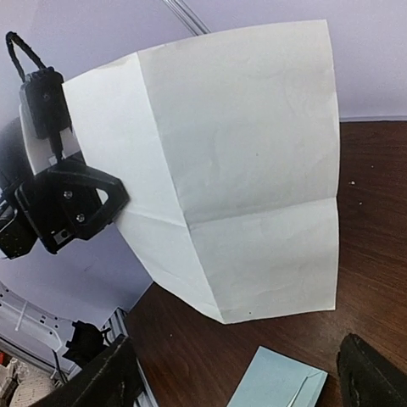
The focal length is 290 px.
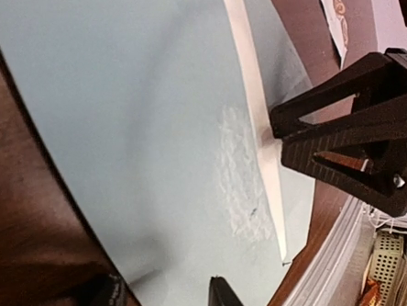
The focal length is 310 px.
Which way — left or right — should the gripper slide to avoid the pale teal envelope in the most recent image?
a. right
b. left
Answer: a
